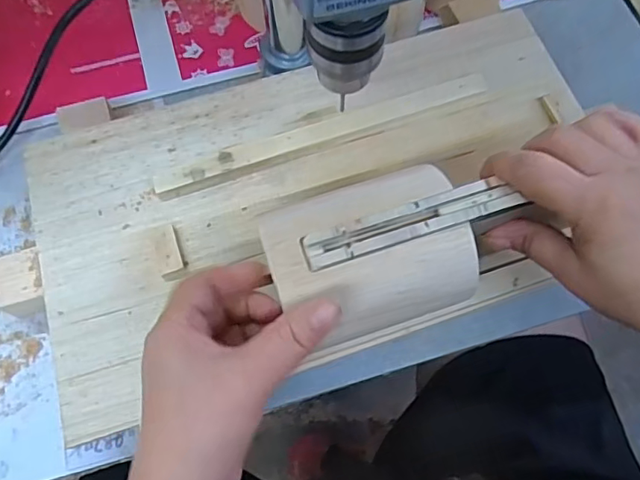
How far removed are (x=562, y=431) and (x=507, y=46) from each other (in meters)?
0.292

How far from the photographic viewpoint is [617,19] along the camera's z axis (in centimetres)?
45.3

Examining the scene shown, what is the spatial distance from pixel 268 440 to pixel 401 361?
68.0cm

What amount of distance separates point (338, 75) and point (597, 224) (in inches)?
5.30

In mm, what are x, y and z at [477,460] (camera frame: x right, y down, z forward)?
(117, 164, 397)

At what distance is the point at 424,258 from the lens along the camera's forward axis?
0.258 metres

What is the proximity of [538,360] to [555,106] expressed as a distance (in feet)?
0.658

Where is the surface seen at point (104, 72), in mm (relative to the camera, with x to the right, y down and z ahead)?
(-178, -138, 440)

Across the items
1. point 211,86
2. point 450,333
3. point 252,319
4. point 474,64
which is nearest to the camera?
point 252,319

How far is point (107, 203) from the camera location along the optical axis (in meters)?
0.361

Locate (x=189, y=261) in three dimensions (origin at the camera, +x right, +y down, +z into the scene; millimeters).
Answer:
(-85, 14, 347)

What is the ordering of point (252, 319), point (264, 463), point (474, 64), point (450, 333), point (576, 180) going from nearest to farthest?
1. point (576, 180)
2. point (252, 319)
3. point (450, 333)
4. point (474, 64)
5. point (264, 463)

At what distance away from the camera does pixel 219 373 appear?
220mm

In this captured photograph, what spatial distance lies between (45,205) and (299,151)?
17.6 cm

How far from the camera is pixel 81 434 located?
1.014 feet

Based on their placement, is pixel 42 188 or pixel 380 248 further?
pixel 42 188

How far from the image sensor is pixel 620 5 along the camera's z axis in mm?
458

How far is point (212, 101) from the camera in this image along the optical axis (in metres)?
0.389

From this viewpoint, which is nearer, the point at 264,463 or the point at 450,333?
the point at 450,333

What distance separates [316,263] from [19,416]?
0.771 feet

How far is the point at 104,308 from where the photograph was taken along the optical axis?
0.338 meters

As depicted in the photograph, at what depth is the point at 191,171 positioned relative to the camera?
36.2 centimetres

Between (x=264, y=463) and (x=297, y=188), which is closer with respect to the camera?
(x=297, y=188)
